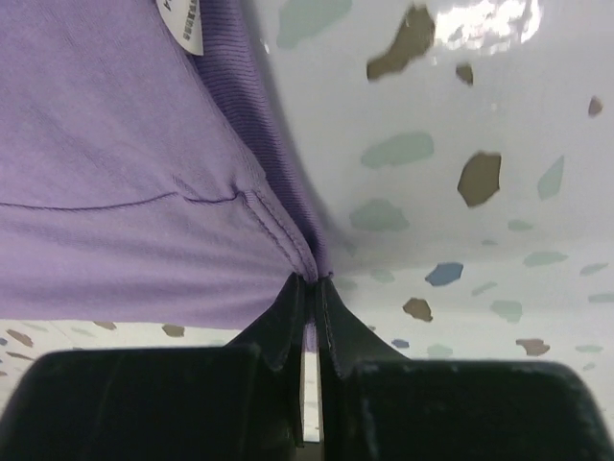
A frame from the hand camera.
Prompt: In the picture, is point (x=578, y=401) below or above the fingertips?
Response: In the picture, point (x=578, y=401) is below the fingertips.

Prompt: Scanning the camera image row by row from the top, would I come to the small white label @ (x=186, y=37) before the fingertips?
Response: Yes.

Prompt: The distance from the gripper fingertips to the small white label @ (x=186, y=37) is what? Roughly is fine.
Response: Close to 0.09m.

